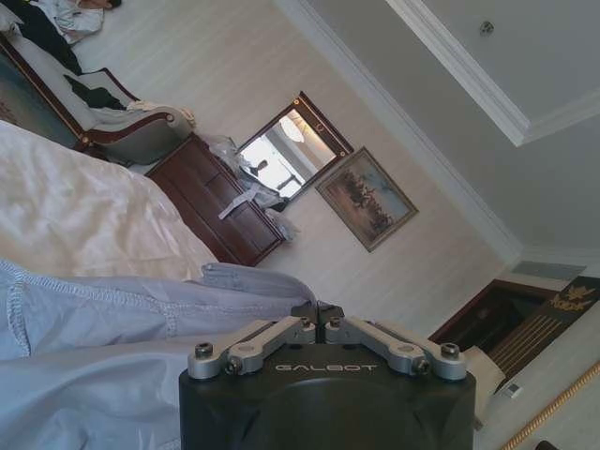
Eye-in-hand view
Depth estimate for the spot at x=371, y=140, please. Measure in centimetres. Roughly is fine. 352 centimetres
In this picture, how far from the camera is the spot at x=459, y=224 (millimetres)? 3501 millimetres
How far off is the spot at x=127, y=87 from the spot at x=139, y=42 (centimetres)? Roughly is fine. 46 centimetres
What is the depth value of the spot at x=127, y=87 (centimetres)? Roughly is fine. 350 centimetres
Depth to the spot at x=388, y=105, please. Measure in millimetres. 3528 millimetres
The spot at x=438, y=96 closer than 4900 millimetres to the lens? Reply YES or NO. YES
